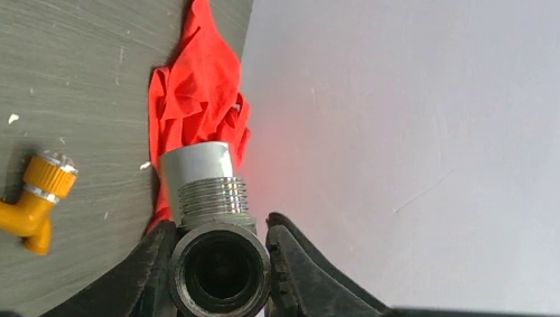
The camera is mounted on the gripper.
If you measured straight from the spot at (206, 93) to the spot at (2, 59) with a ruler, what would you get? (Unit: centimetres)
31.0 centimetres
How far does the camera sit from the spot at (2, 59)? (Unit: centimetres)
32.4 centimetres
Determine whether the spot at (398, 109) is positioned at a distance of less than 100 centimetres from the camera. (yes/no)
yes
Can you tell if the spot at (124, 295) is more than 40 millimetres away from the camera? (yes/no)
yes
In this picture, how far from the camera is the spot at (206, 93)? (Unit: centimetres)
61.7 centimetres
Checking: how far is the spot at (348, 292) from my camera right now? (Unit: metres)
0.092 metres
